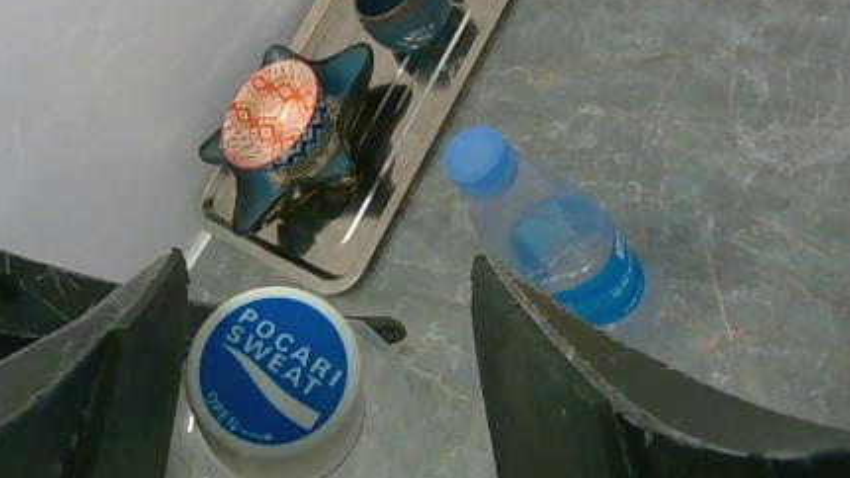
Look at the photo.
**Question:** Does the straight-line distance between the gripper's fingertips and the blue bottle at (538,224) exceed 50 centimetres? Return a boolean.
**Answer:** False

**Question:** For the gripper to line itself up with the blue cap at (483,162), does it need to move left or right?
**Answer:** Right.

